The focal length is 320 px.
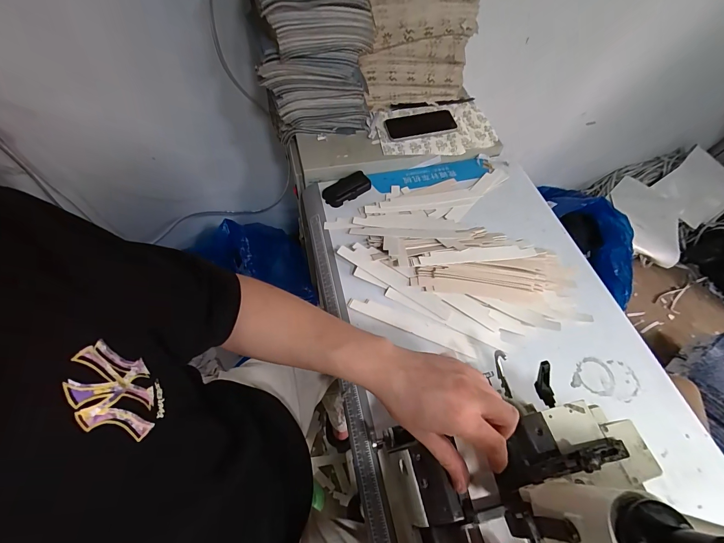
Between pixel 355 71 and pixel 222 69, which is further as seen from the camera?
pixel 222 69

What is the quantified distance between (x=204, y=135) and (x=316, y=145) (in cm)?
52.9

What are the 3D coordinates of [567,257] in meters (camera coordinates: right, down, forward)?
(0.406, -0.029, 0.639)

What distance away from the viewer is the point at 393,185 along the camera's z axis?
72.0 centimetres

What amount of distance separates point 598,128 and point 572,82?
27.1 centimetres

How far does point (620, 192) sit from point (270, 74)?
5.273 feet

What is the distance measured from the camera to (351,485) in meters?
1.023

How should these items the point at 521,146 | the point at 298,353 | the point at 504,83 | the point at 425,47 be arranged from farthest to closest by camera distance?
the point at 521,146
the point at 504,83
the point at 425,47
the point at 298,353

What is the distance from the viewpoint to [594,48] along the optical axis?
1031mm

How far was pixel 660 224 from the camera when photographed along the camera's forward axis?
1470mm

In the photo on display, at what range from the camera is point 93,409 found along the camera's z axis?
0.196m

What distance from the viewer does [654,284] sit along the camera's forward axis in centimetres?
142.1

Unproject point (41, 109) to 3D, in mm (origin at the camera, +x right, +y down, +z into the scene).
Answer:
(-932, -471, 943)

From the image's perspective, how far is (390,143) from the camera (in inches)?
29.20

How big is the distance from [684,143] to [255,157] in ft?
6.019

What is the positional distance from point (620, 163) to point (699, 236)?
1.529 feet

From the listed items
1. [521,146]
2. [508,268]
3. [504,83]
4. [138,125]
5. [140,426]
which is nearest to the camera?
[140,426]

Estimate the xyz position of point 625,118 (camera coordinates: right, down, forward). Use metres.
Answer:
(1.035, -0.600, 1.272)

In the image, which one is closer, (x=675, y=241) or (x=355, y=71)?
(x=355, y=71)

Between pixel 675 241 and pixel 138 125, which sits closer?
pixel 138 125

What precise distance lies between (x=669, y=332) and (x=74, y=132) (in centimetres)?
229.1

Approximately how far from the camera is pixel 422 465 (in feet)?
1.144

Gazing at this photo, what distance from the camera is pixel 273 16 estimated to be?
527mm
